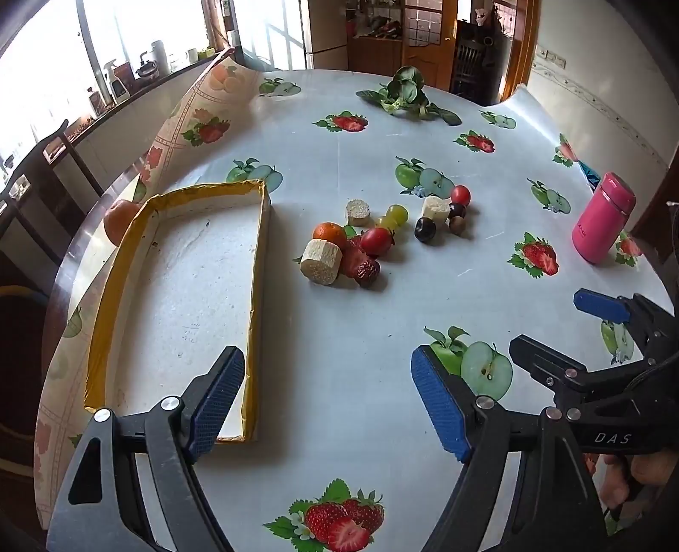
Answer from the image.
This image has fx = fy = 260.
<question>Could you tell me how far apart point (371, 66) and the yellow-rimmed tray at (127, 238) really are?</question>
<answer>It's about 85.3 inches.</answer>
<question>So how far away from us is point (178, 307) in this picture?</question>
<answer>Close to 9.9 inches.</answer>
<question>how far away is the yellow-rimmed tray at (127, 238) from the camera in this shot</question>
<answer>Roughly 9.9 inches.</answer>
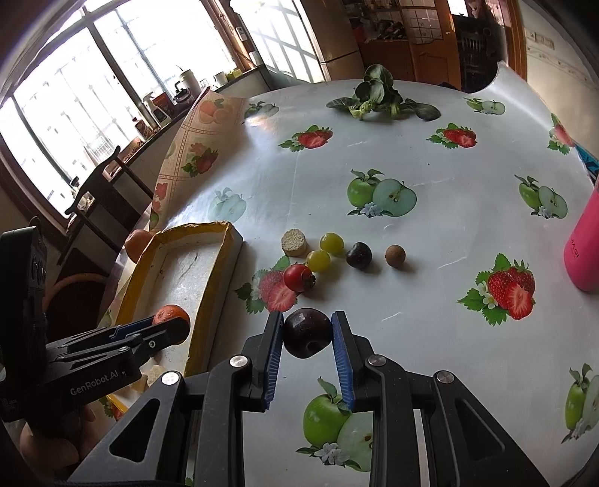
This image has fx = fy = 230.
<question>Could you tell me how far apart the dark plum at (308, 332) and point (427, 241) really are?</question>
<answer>It's about 7.3 inches.</answer>
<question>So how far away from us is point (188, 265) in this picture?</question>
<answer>Close to 13.3 inches.</answer>
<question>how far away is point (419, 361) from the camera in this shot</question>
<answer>Roughly 6.5 inches.</answer>
